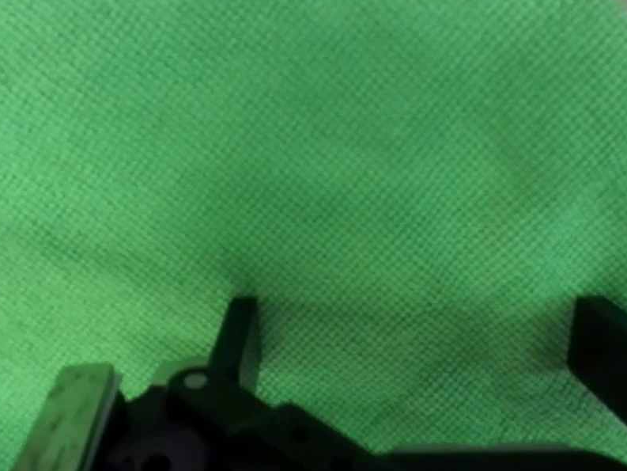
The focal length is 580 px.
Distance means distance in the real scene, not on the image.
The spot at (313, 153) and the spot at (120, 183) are forty-eight millimetres apart.
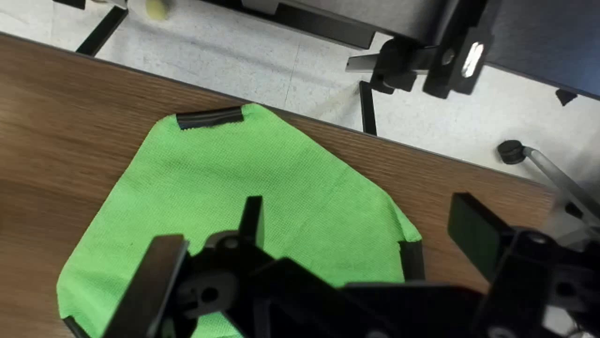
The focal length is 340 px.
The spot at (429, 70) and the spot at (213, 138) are one hundred sixty millimetres apart.
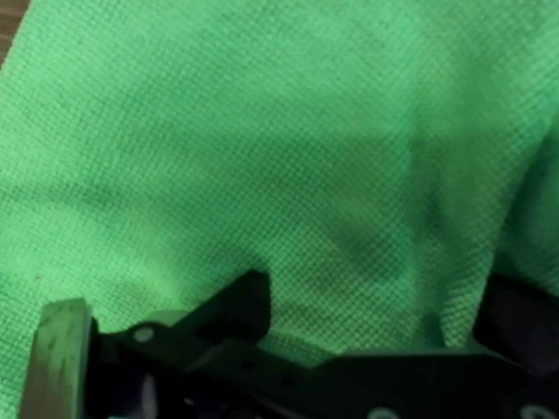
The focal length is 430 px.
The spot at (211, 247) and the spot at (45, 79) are seventy-five millimetres apart.
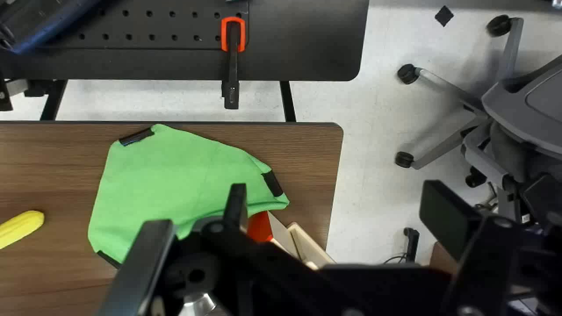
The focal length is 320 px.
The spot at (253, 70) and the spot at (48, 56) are two hundred forty-eight millimetres apart.
